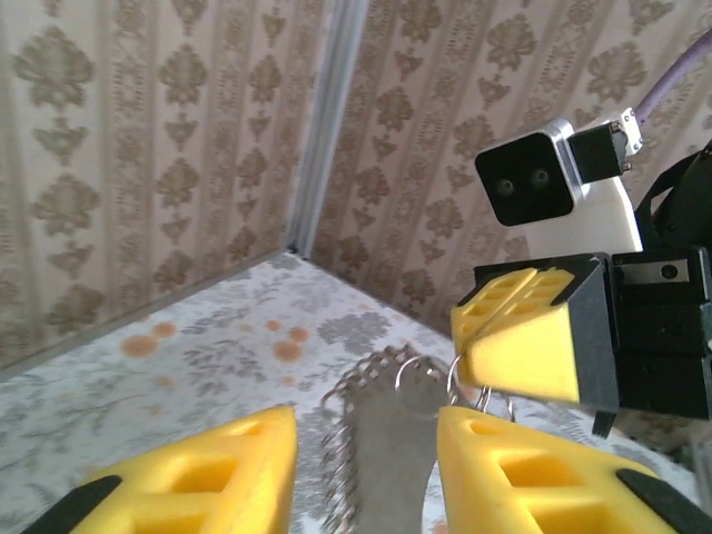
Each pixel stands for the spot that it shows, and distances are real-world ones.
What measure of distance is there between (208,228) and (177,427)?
312mm

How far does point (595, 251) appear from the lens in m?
0.207

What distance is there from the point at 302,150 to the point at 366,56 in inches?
7.53

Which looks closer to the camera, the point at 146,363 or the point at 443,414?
the point at 443,414

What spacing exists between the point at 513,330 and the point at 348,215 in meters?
0.677

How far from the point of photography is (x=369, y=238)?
805 millimetres

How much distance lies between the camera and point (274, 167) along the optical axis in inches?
28.67

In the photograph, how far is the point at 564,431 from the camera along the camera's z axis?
1.924 ft

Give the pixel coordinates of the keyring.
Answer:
(389,439)

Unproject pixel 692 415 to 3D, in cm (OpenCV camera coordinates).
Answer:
(12.6, 5.6, 16.3)

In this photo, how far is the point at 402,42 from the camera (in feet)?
2.175

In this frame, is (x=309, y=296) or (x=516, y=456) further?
(x=309, y=296)

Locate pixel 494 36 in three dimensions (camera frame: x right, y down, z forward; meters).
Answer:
(0.188, -0.323, 0.599)

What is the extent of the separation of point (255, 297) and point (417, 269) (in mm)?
289

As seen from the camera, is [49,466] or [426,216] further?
[426,216]

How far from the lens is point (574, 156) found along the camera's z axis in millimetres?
192

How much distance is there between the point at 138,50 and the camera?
44.3 cm

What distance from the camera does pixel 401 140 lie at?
0.715 metres
